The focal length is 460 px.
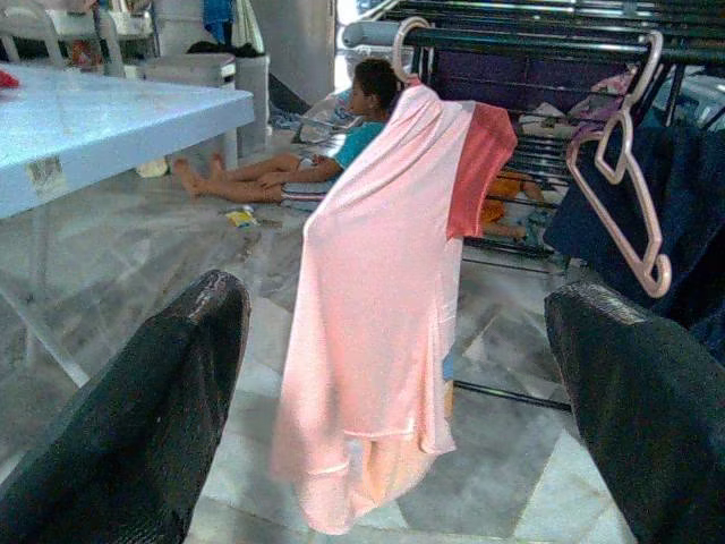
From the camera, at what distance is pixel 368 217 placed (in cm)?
48.0

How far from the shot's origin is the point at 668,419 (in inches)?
2.48

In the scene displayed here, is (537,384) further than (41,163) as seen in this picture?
Yes

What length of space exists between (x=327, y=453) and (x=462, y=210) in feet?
1.147

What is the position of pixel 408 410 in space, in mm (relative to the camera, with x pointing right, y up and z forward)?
(62, -197, 626)

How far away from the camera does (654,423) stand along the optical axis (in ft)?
0.216

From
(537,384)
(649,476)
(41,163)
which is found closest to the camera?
(649,476)

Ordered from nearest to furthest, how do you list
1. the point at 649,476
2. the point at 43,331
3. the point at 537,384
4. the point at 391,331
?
the point at 649,476
the point at 391,331
the point at 43,331
the point at 537,384

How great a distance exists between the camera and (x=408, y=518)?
0.844 meters

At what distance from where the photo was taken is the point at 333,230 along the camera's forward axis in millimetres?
454

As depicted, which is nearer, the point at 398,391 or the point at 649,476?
the point at 649,476

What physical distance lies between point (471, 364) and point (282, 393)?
30.55 inches

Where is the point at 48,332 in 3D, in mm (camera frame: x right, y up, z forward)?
(-553, -117, 803)

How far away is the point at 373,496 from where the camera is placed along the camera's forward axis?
652 mm

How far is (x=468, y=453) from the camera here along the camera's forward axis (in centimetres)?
95.8

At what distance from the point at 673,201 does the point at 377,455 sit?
1.550 feet

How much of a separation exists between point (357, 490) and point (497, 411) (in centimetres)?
51.6

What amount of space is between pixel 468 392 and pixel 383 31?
854mm

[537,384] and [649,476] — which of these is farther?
[537,384]

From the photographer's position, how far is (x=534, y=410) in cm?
105.6

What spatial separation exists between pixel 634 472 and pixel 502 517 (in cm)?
92.6

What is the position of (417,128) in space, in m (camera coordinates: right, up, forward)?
(0.059, 0.149, 0.498)

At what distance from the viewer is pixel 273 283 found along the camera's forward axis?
56.33 inches
